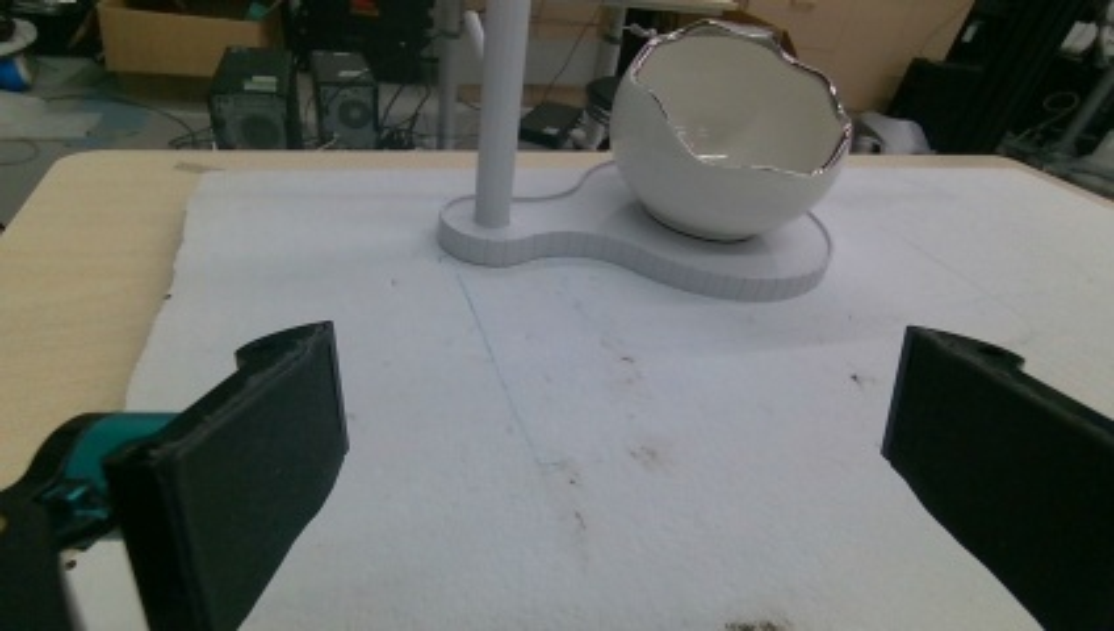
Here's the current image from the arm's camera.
### If the camera were level and pointing due north, would the white bowl located at (x=729, y=116) be toward the east or west?
east

### If the camera turned toward the white bowl located at (x=729, y=116) and badly overshot, from which edge of the view would the white bowl located at (x=729, y=116) leave, left or right?
left

